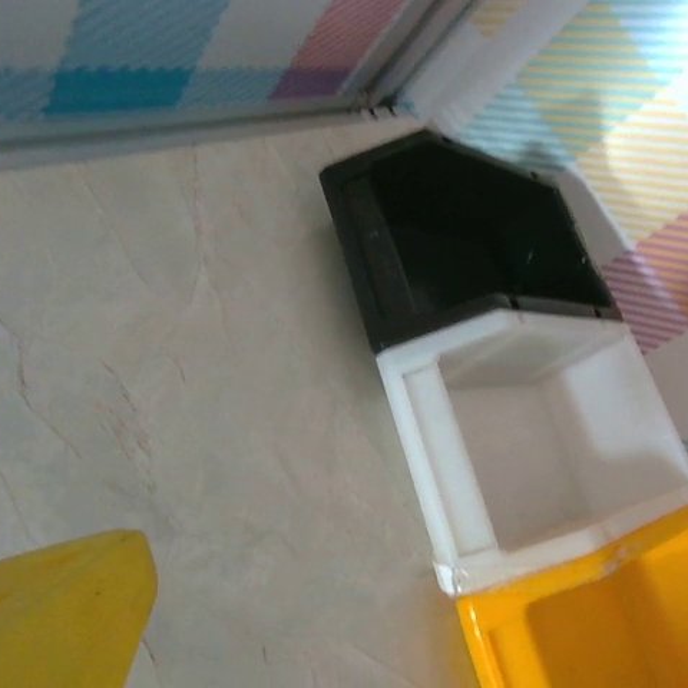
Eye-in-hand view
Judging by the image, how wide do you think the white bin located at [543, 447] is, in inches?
My estimate is 4.7 in.
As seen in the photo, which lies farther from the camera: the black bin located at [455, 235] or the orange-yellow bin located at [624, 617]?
I think the black bin.
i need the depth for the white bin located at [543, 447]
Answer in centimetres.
The depth is 39.5 cm.
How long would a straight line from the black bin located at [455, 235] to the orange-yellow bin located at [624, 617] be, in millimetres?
It comes to 285 mm.
